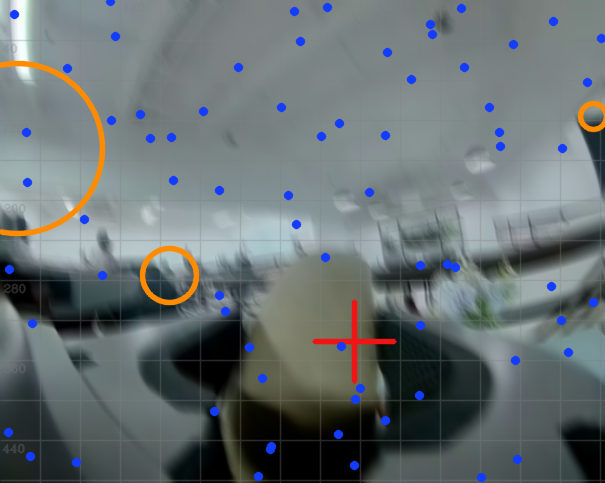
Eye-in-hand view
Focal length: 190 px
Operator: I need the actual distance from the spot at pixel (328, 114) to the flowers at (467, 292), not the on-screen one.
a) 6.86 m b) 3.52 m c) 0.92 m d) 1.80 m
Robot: b) 3.52 m
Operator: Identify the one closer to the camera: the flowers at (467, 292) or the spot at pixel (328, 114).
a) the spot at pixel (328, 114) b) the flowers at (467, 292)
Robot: b) the flowers at (467, 292)
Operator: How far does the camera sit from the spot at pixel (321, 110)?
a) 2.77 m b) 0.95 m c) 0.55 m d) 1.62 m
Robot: a) 2.77 m
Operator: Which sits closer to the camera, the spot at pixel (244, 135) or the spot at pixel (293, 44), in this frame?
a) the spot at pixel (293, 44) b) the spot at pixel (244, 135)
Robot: a) the spot at pixel (293, 44)
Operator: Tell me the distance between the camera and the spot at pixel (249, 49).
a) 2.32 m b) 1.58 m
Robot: b) 1.58 m
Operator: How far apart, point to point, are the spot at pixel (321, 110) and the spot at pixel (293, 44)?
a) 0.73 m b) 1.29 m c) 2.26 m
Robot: b) 1.29 m
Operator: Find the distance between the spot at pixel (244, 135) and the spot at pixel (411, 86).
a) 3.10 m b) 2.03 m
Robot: a) 3.10 m
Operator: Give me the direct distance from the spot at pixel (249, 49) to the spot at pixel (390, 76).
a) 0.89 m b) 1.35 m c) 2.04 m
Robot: c) 2.04 m
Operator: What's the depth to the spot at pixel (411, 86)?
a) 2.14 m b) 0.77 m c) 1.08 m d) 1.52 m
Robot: a) 2.14 m
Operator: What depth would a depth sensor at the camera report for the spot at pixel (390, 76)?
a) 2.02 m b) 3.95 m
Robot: a) 2.02 m
